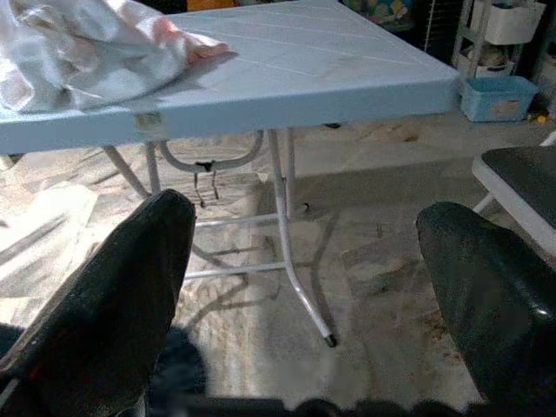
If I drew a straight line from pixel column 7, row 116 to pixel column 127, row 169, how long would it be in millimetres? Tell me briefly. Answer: That's roughly 424 millimetres.
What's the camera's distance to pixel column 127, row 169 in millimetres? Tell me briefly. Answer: Roughly 806 millimetres.
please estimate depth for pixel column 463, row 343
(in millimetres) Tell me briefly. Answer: 80 millimetres.
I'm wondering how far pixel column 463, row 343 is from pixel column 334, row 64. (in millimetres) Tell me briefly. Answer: Around 471 millimetres.
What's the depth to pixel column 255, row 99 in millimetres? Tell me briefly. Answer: Somewhere near 410 millimetres.
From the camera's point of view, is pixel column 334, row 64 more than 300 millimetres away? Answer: yes
